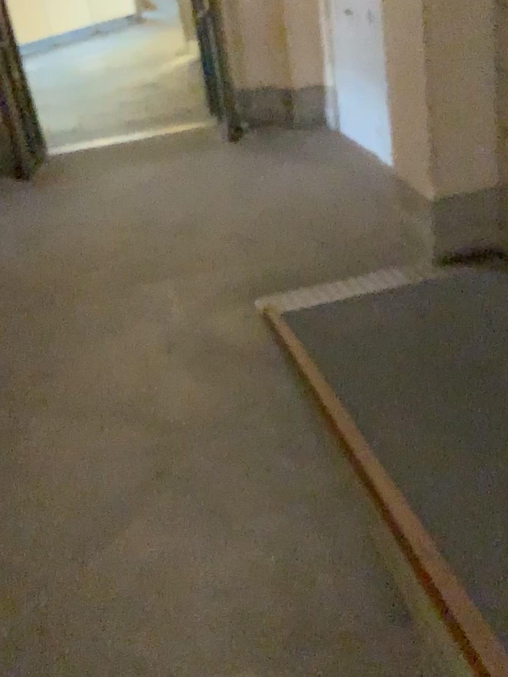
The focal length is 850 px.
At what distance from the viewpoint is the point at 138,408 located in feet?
11.5

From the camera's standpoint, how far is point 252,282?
175 inches

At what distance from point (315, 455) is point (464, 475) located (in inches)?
26.1

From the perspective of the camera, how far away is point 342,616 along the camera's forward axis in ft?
7.59

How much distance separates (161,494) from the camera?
294cm

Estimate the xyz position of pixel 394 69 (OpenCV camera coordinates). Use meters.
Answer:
(0.68, -1.30, 4.04)

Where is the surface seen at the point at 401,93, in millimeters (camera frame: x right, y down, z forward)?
(716, -1186, 4053)

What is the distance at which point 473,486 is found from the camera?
7.90 ft

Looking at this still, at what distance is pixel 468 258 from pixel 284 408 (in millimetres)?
1551

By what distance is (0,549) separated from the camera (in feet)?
9.24

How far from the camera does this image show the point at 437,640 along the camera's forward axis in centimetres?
211

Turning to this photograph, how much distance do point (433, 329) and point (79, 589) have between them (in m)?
1.77

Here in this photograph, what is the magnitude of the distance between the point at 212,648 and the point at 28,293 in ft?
9.59

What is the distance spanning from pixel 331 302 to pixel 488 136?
1.15 m

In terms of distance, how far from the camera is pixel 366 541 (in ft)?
8.37

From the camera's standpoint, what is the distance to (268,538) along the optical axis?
8.72ft

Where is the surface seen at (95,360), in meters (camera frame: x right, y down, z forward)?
(-0.72, 0.10, 3.92)
